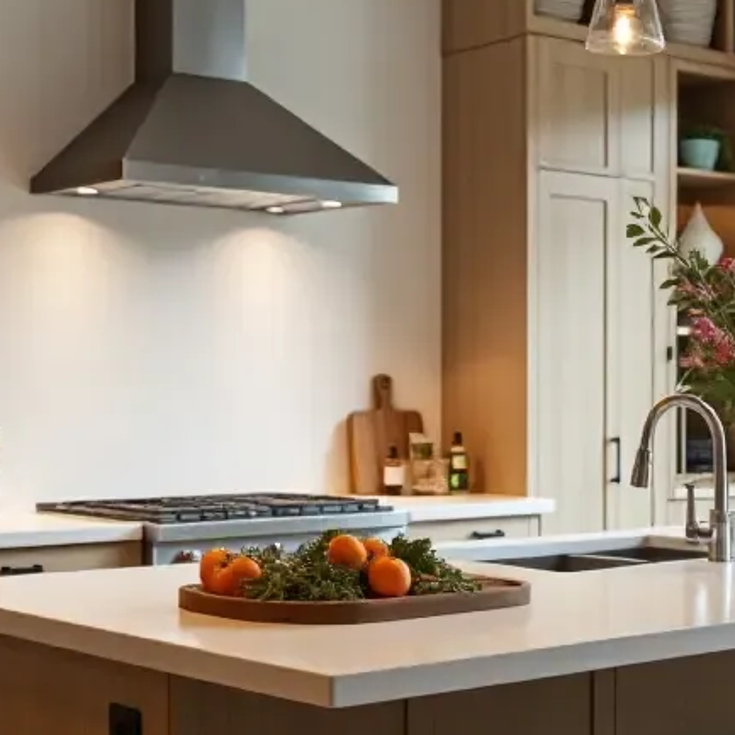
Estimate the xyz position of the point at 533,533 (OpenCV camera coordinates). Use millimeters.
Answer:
(531, 531, 5521)

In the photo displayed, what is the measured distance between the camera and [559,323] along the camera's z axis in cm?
581

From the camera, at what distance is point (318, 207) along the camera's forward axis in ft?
18.4

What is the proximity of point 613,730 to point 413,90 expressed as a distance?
3.46 metres

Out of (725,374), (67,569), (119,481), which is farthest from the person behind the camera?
(119,481)

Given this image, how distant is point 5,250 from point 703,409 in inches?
95.1

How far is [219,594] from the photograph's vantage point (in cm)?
271

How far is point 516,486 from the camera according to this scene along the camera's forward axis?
5.73m

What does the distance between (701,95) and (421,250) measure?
138cm

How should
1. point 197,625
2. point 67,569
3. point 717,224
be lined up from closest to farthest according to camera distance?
point 197,625
point 67,569
point 717,224

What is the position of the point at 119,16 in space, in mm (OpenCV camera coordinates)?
(-726, -1036, 5347)

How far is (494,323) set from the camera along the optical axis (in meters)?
5.84

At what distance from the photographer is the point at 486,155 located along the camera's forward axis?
5897mm

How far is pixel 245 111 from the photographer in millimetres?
5190

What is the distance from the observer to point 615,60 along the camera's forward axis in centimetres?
596

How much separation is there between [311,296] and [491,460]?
81 centimetres

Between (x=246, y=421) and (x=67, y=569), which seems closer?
(x=67, y=569)

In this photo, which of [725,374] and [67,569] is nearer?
[725,374]

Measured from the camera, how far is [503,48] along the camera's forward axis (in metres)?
5.84

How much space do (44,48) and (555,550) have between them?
2.26 m

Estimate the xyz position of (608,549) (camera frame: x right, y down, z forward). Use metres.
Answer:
(0.57, 0.43, 4.05)

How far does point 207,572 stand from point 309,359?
2995mm
